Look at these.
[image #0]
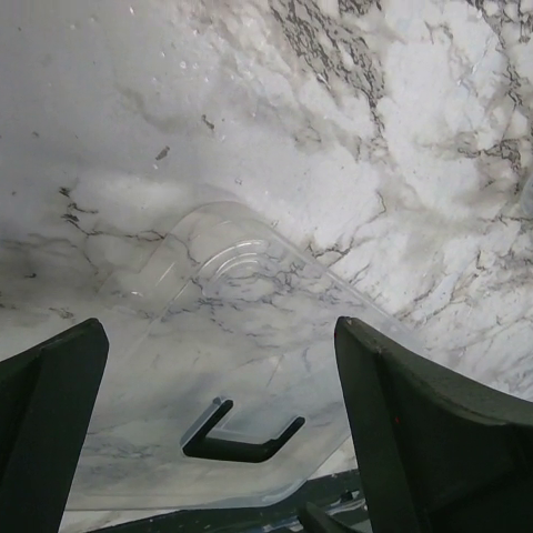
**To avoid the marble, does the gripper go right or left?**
right

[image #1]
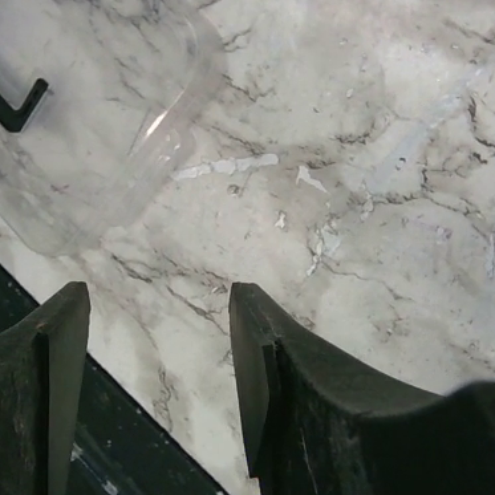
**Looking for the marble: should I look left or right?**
right

